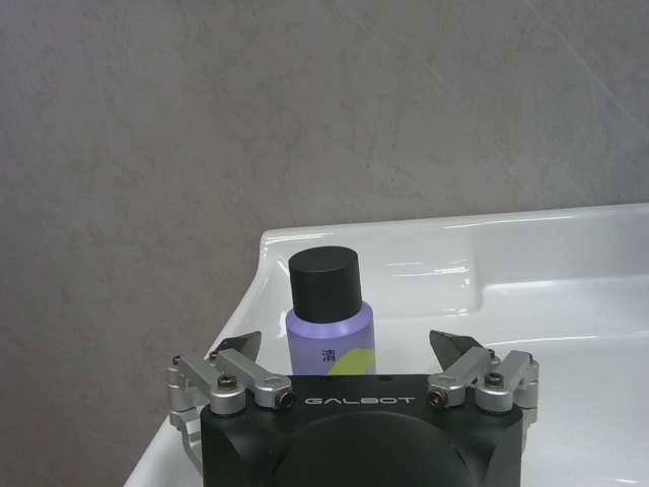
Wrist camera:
Query: What's the distance to the point at (438,238) from the camera position, in cm?
Result: 38.9 cm
Query: What is the direct line distance between the purple bottle at (327,309) and the point at (438,238), in cm?
Result: 24.0 cm
Query: what depth is the purple bottle at (327,309) at
In cm, please.
Result: 17.8 cm
Query: What's the z-distance of the point at (453,158) from the camera, in cm?
Result: 38.9 cm
